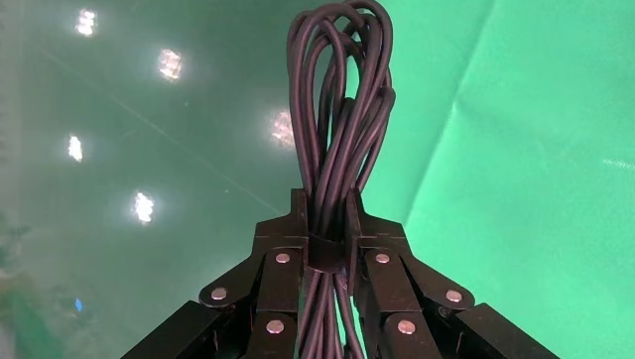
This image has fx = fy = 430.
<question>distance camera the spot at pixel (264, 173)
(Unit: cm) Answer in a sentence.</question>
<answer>The camera sees the spot at pixel (264, 173) at a depth of 51 centimeters.</answer>
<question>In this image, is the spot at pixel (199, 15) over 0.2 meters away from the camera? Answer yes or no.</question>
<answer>yes</answer>
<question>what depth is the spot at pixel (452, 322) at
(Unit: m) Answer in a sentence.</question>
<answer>In this image, the depth of the spot at pixel (452, 322) is roughly 0.10 meters.</answer>
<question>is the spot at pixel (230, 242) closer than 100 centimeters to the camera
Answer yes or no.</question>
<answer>yes</answer>
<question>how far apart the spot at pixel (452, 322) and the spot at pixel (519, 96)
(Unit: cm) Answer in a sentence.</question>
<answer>The spot at pixel (452, 322) and the spot at pixel (519, 96) are 30 centimeters apart.</answer>
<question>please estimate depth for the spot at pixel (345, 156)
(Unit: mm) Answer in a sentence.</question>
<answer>The distance from the camera to the spot at pixel (345, 156) is 153 millimeters.</answer>
